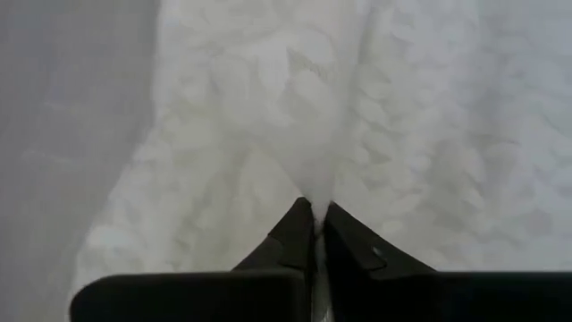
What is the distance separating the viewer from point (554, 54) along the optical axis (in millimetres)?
160

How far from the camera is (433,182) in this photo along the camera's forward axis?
15.9 centimetres

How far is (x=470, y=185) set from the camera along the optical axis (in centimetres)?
15.7

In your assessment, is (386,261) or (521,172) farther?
(521,172)

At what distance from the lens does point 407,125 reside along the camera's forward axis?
162mm

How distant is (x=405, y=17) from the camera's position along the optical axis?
6.41 inches

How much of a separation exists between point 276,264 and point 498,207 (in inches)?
5.84

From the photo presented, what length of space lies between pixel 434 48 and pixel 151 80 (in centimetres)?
16.6

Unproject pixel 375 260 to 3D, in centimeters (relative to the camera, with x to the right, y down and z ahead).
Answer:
(1.9, 2.1, 6.2)

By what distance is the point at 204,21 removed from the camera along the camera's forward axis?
163 millimetres

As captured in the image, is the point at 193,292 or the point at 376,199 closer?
the point at 193,292

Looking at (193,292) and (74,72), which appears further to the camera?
(74,72)

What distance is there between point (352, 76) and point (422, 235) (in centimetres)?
9.5

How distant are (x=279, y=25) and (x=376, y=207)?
0.376 ft

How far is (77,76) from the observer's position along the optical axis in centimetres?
17.4

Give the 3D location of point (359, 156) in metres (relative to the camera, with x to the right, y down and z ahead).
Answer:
(0.040, -0.004, 0.163)

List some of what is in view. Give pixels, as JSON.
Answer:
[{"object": "towel", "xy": [304, 134]}]

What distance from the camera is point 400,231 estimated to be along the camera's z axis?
15.6 cm
